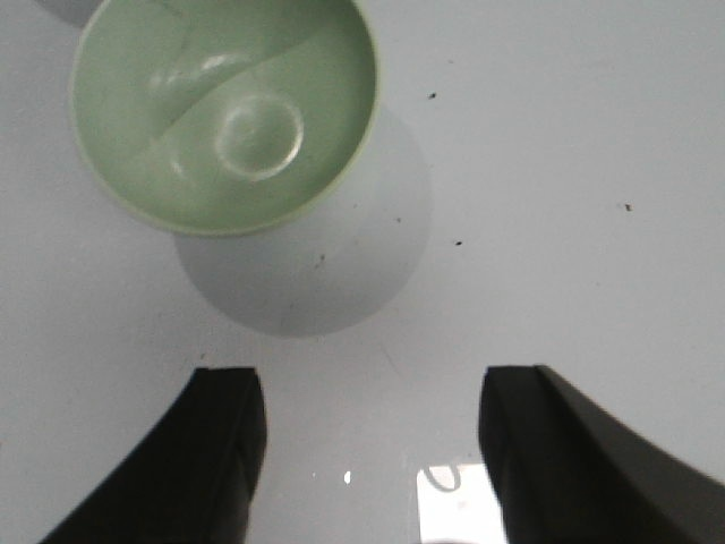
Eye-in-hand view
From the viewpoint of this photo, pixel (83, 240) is 29.3 centimetres away.
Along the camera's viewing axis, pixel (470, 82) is 30.8 centimetres out.
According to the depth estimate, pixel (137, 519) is 7.3 centimetres from the camera.
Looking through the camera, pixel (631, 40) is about 31.2 centimetres away.
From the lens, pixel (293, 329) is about 28.4 centimetres away.
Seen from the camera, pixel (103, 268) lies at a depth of 29.0 centimetres.
